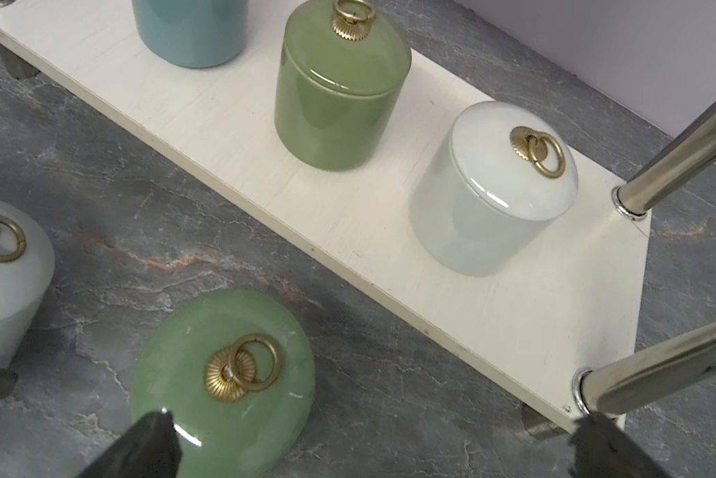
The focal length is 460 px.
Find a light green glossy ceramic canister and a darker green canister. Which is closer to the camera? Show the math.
Light green glossy ceramic canister: at (223, 384), depth ~ 19.9 cm
Darker green canister: at (341, 93), depth ~ 25.0 cm
Depths: 19.9 < 25.0
Answer: light green glossy ceramic canister
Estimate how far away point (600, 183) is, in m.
0.38
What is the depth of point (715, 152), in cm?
30.5
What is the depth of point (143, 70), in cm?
31.6
